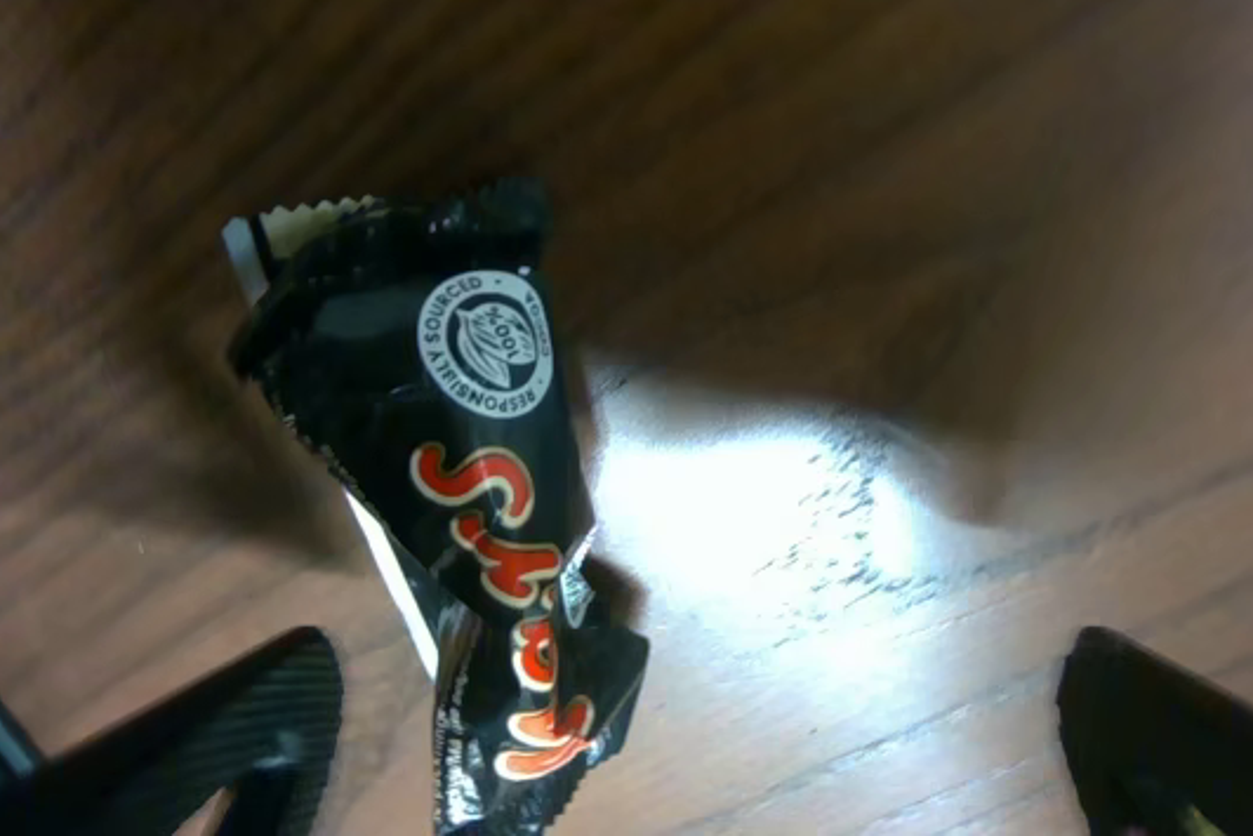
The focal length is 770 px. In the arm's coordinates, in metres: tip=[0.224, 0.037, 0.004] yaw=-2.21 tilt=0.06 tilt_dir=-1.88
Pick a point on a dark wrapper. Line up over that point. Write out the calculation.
Dark wrapper: at (392, 344)
Spot straight below the gripper: (688, 589)
Error right in the picture ≈ -0.030 m
Error up in the picture ≈ 0.045 m
Picture right, in the arm's axes = (cos(yaw), sin(yaw)) = (cos(-2.21), sin(-2.21)) = (-0.597, -0.803)
Picture up, in the arm's axes = (-sin(yaw), cos(yaw)) = (0.803, -0.597)
Move = error right * picture right + error up * picture up = -0.030 * (-0.597, -0.803) + 0.045 * (0.803, -0.597) = (0.054, -0.003) m
New position = tip + move = (0.224, 0.037) + (0.054, -0.003) = (0.278, 0.034) m
Distance to move = sqrt(0.054^2 + (-0.003)^2) = 0.054 m
Lined up to begin with (within 0.02 m)? 0.054 >= 0.02, so no
